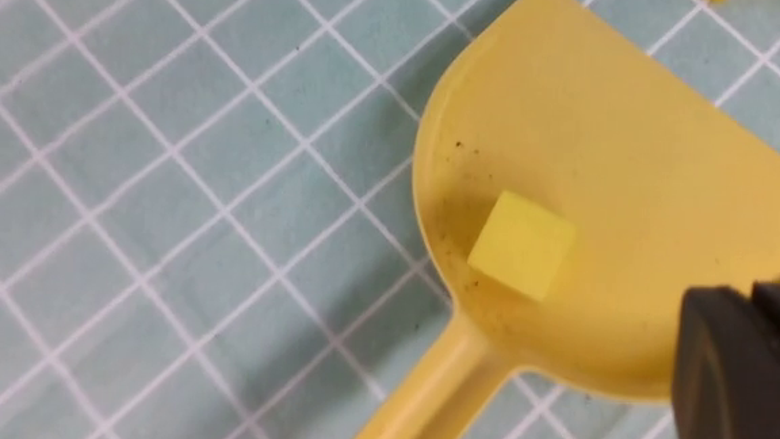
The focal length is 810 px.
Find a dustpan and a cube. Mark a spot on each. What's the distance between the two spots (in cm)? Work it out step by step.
Dustpan: at (637, 148), depth: about 39.3 cm
Cube: at (522, 247), depth: about 36.4 cm
Gap across the image: about 7.3 cm
Depth gap = 39.3 - 36.4 = 2.9 cm
Straight-line distance = sqrt(gap across the image^2 + depth gap^2) = sqrt(7.3^2 + 2.9^2) = 7.9 cm
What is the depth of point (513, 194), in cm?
37.3
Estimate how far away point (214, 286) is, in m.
0.38
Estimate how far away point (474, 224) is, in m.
0.38
